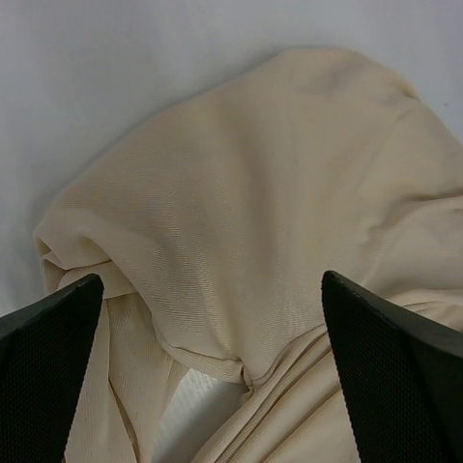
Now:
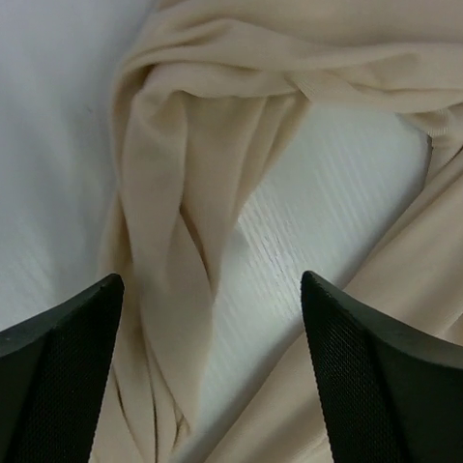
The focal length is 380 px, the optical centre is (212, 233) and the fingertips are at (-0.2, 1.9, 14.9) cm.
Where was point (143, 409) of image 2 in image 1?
out of view
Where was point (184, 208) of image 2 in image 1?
[115, 392]
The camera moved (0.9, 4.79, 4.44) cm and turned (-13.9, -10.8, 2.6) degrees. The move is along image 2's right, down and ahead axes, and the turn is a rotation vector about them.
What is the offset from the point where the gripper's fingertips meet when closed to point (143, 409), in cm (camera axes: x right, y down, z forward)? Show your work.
In image 1: out of view, so can't triangulate
Estimated depth ≈ 16.8 cm
Right of the camera = (x - centre x) * depth / focal length = (143 - 212) * 16.8 / 380 = -3.1 cm
Down from the camera = (y - centre y) * depth / focal length = (409 - 233) * 16.8 / 380 = 7.8 cm
Offset = (right, down, depth) - fingertips = (-3.1, 7.8, 16.8) - (-0.2, 1.9, 14.9) = (-2.9, 5.9, 1.9) cm
Would closing now pinch that exact spot? no
